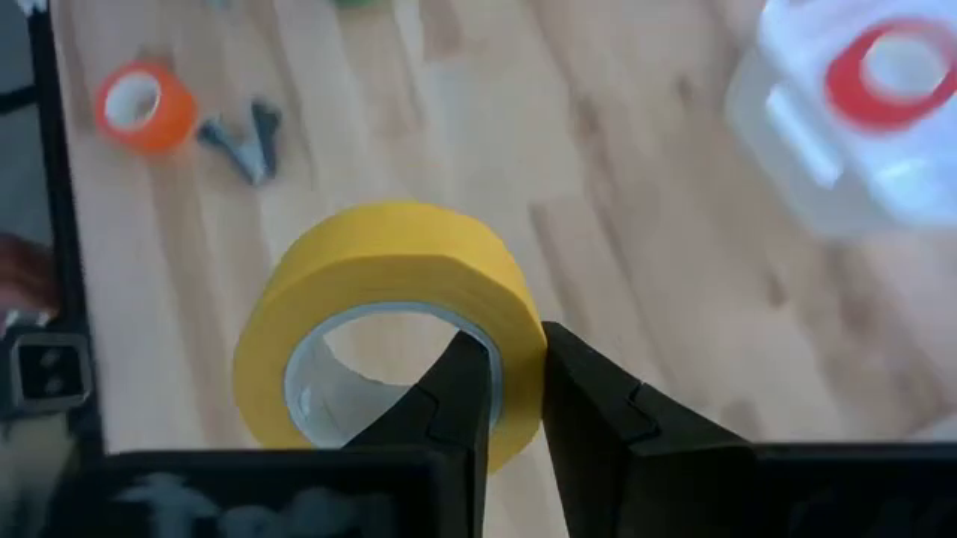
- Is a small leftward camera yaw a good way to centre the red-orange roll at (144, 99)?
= yes
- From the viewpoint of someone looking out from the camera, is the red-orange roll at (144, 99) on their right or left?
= left
